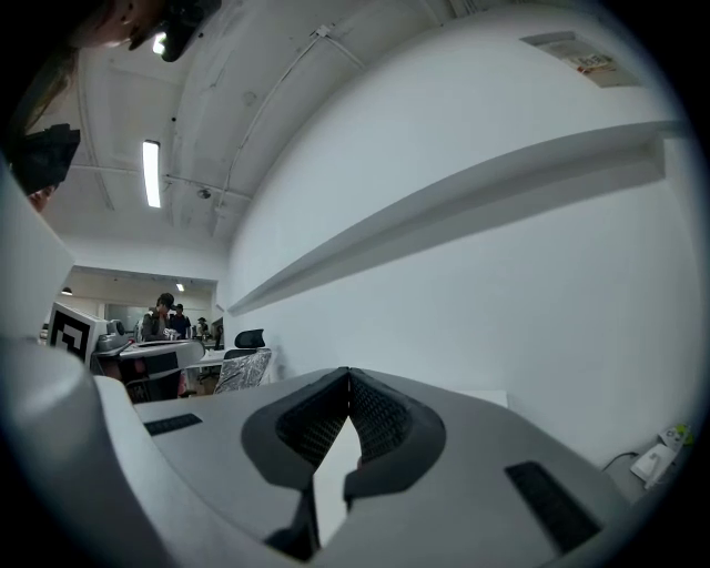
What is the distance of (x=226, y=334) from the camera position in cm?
282.8

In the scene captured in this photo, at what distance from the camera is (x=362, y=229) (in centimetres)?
72.1

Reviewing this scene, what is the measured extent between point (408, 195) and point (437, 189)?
10.3cm

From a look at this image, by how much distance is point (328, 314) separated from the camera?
3.241ft

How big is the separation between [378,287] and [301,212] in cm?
71.0

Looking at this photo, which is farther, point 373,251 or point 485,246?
point 373,251

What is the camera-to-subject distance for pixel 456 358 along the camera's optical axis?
517 mm

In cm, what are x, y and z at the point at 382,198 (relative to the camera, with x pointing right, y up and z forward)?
(11.9, 33.6, 59.7)

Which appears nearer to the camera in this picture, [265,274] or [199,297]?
[265,274]

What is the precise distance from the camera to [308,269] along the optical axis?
3.818ft

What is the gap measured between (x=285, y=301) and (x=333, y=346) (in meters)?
0.665

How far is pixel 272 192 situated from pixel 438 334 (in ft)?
6.141

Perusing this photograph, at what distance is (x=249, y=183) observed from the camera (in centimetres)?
194.2

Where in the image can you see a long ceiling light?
(152, 171)

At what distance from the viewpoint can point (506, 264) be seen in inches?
16.98

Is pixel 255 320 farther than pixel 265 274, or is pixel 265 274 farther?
pixel 255 320

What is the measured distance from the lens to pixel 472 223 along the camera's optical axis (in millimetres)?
512

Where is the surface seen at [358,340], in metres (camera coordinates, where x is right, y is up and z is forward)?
(0.038, -0.278, 0.825)
